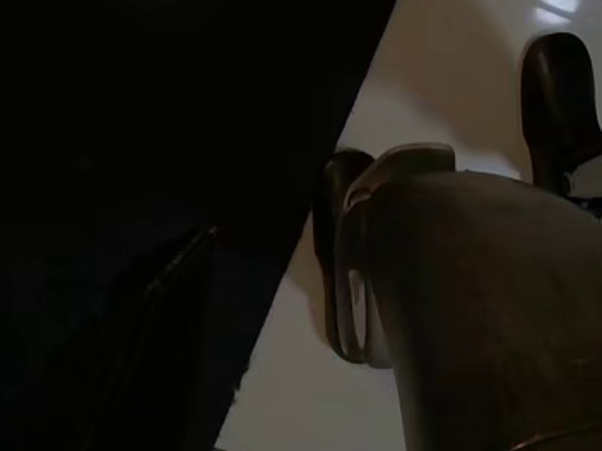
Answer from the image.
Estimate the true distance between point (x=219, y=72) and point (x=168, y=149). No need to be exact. roughly 8 centimetres
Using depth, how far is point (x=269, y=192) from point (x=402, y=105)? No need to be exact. roughly 14 centimetres
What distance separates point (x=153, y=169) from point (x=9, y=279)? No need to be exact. roughly 14 centimetres
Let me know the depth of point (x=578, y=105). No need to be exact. roughly 59 centimetres
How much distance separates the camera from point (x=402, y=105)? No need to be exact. roughly 60 centimetres
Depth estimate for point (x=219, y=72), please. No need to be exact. roughly 59 centimetres
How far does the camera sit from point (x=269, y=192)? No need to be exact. roughly 61 centimetres
